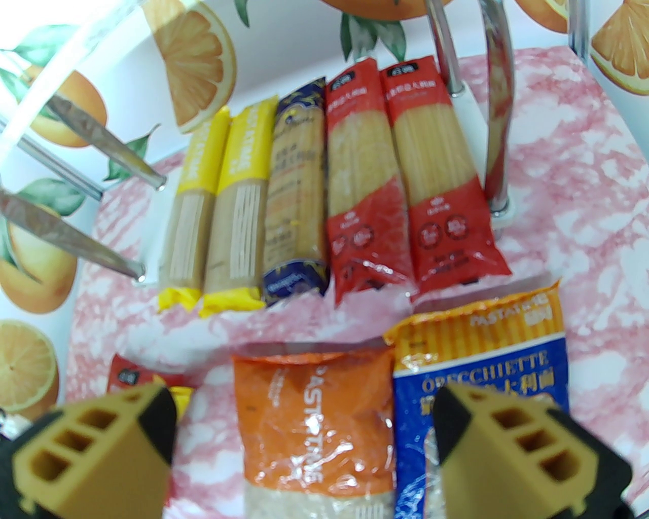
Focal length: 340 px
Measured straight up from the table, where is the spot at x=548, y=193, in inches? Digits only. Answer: 0.0
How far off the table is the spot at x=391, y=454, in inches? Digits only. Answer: 1.0
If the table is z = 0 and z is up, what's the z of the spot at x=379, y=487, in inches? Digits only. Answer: 1.2
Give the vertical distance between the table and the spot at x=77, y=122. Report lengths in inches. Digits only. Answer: 10.0
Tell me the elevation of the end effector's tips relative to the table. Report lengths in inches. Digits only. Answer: 9.9
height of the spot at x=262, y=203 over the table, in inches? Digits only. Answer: 3.5
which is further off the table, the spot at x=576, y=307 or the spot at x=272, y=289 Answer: spot at x=272, y=289
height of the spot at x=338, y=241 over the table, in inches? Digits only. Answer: 4.0
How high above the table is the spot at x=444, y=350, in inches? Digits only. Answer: 1.6
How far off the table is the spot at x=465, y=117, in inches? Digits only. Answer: 2.8
